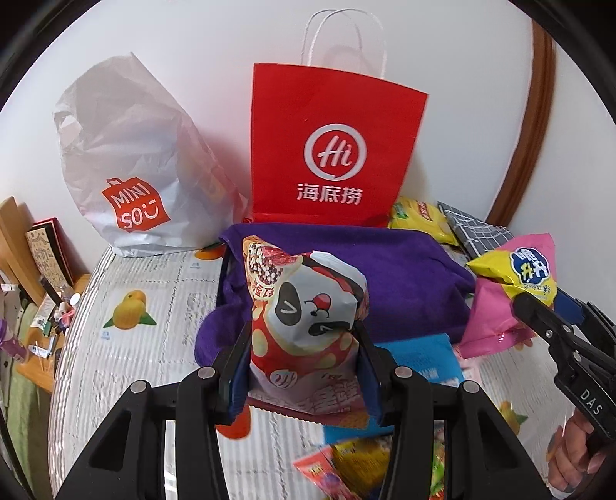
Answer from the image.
Q1. Give me the range from the camera to the point at [128, 302].
A1. 10.2 in

Q2. Judging by depth only, is the point at [111, 311] nearer to the viewer than the point at [169, 409]?
A2. no

Q3. Out of the point at [429, 287] and the point at [296, 464], which is closer in?
A3. the point at [296, 464]

Q4. Any idea how far the point at [275, 449] is from the point at [429, 287]?
A4. 11.7 in

Q5. Check whether the distance from the camera to the point at [275, 449] is below 17 in.
A5. yes

Q6. What's the z-distance of the point at [302, 460] from the camera?
A6. 6.4 in

Q7. What's the spatial distance between the point at [128, 302] and the point at [296, 464]?
A7. 11.4 in

Q8. How far do you reckon the point at [111, 311] is from the point at [302, 460]?
A8. 11.8 in

